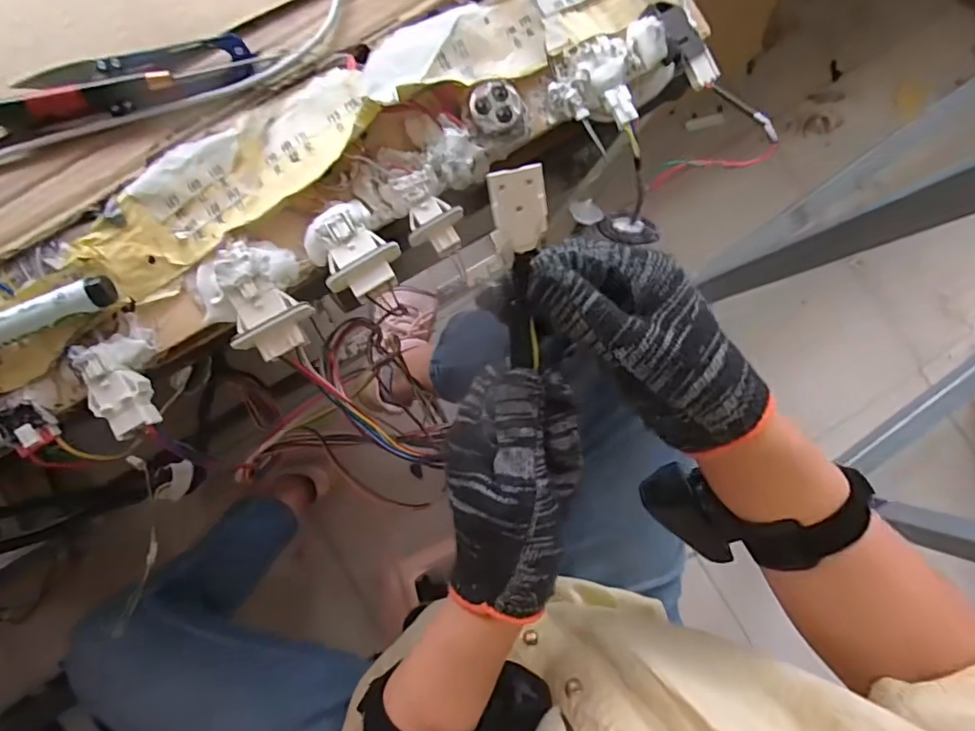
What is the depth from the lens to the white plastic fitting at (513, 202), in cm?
23.3
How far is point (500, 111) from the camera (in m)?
0.28
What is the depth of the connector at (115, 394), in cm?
27.2
